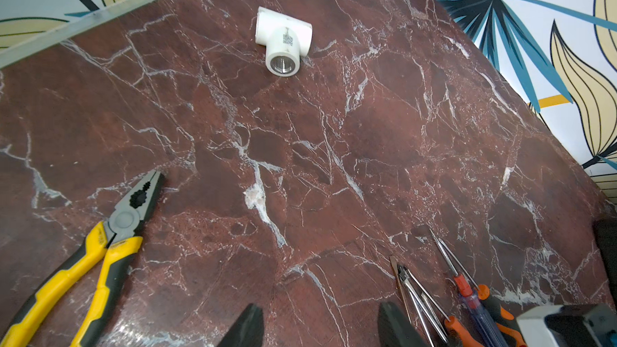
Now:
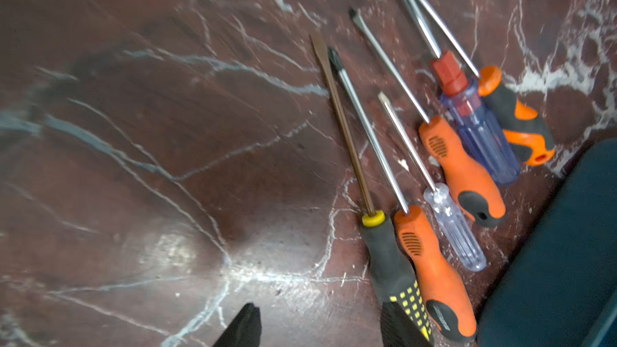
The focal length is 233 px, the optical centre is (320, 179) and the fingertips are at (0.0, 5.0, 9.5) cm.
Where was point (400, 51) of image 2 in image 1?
[437, 267]
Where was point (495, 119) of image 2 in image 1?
[489, 314]
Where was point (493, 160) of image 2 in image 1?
[492, 340]
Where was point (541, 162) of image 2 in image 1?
out of view
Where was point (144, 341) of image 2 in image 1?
out of view
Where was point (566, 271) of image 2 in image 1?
out of view
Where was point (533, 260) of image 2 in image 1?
out of view
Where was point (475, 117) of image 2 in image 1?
[478, 311]
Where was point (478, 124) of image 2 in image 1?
[480, 315]
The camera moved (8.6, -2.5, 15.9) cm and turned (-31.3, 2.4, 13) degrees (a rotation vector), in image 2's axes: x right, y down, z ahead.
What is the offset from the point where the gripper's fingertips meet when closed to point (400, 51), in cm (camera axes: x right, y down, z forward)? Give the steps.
Same point in image 1: (437, 267)
Lens distortion: small, but non-square pixels can throw off triangulation
Depth: about 13.4 cm
Right of the camera: about 4.6 cm
Down from the camera: about -6.9 cm
From the fingertips = (right, down, depth) - fingertips = (4.6, -6.9, 13.4) - (0.0, 5.0, 9.5) = (4.6, -11.9, 3.9) cm
Would closing now pinch that exact spot? no
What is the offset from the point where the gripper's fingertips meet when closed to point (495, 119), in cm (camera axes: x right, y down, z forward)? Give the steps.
Same point in image 1: (489, 314)
Lens distortion: small, but non-square pixels can throw off triangulation
Depth: about 14.6 cm
Right of the camera: about 11.0 cm
Down from the camera: about -3.5 cm
From the fingertips = (right, down, depth) - fingertips = (11.0, -3.5, 14.6) - (0.0, 5.0, 9.5) = (11.0, -8.5, 5.1) cm
Would closing now pinch that exact spot? no
